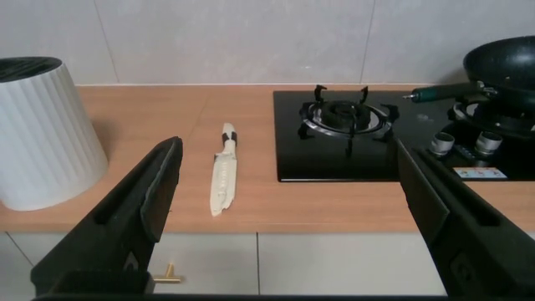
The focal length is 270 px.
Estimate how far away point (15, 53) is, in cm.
80.9
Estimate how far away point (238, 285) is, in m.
0.54
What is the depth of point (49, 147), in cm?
41.6
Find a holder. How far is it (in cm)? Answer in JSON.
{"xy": [42, 130], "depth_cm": 40.2}
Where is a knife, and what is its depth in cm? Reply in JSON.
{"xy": [223, 167], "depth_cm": 46.4}
